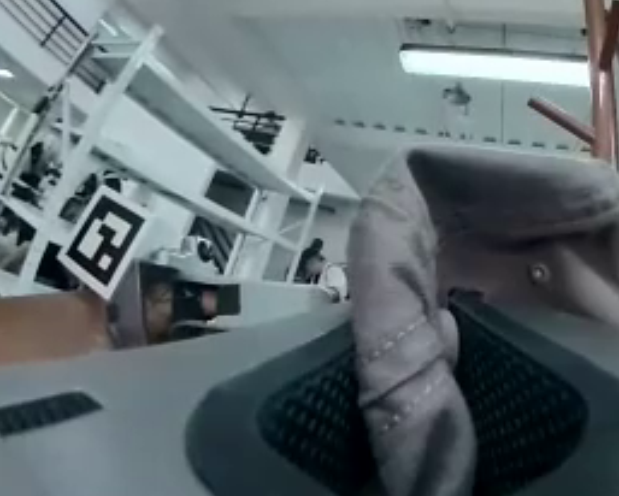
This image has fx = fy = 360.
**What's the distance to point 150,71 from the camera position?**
The distance from the camera to point 150,71 is 1.61 m.

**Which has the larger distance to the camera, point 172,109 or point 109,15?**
Comparing how far point 172,109 and point 109,15 are from the camera, the farther is point 109,15.

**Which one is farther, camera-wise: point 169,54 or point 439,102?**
Seen from the camera, of point 169,54 and point 439,102 the further one is point 169,54.

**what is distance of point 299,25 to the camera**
The distance between the lens and point 299,25 is 2.41 m.

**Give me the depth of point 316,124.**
From where the picture was taken, point 316,124 is about 3.74 m away.

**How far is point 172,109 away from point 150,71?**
Taking depth into account, point 172,109 and point 150,71 are 0.43 m apart.

